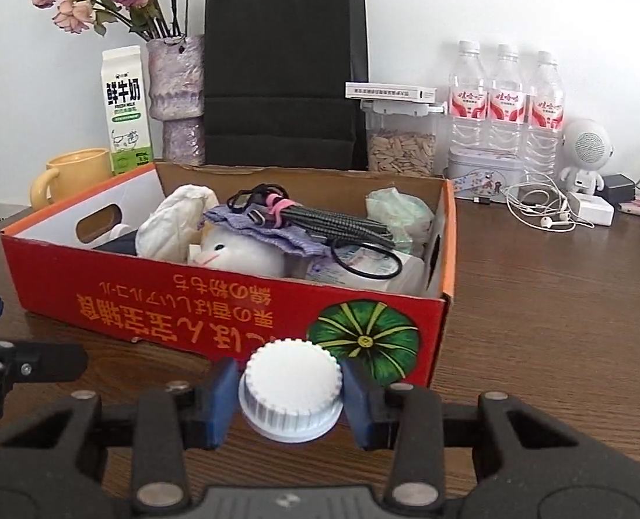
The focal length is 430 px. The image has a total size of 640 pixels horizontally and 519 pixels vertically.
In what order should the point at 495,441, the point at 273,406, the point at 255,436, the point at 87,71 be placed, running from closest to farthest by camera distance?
1. the point at 495,441
2. the point at 273,406
3. the point at 255,436
4. the point at 87,71

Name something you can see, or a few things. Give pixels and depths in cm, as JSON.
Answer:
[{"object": "red cardboard box", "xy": [196, 311], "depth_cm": 23.6}, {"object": "white ribbed cap", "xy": [290, 392], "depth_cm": 12.2}]

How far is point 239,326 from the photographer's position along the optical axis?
0.760ft

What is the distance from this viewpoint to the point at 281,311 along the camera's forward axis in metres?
0.219

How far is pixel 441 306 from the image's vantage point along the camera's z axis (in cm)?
19.5

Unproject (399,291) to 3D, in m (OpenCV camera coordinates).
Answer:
(0.049, 0.020, 0.265)

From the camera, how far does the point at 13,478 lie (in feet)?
0.154

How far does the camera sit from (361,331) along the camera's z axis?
8.29 inches

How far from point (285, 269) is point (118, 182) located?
0.794 ft

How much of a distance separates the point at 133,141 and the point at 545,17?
70.6cm

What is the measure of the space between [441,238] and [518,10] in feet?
1.645

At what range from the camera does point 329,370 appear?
13.0 cm

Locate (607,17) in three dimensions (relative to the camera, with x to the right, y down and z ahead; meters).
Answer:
(0.460, -0.379, 0.493)

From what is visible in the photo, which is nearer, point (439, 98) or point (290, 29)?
point (290, 29)

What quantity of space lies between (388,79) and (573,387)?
567mm

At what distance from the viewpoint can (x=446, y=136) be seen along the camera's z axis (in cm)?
61.6

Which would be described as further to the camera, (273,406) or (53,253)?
(53,253)

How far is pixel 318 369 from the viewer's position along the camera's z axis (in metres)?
0.130
